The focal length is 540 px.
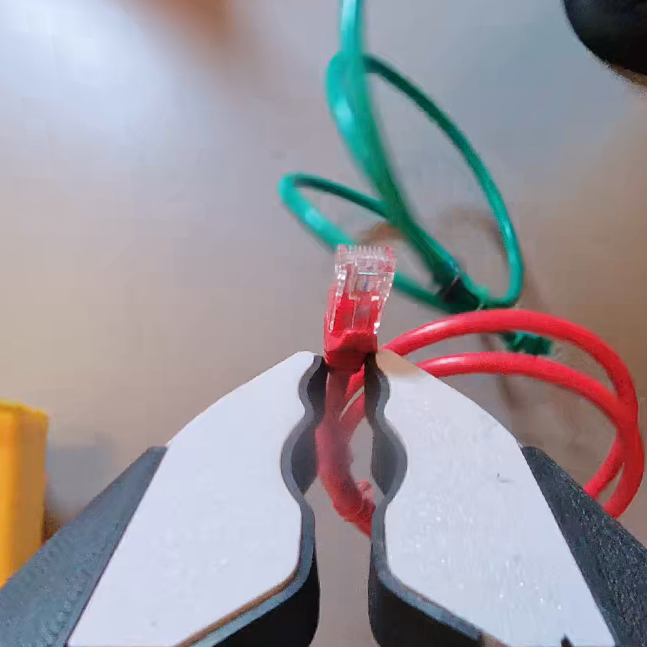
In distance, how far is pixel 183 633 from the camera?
6.1cm

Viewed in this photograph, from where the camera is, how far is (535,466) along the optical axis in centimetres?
8.7

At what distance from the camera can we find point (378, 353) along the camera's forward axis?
0.124 meters

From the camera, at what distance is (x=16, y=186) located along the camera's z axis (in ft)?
0.893

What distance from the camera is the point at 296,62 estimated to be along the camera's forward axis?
0.982 feet

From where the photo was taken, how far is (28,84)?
0.933 feet

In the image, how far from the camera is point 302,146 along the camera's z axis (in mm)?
289
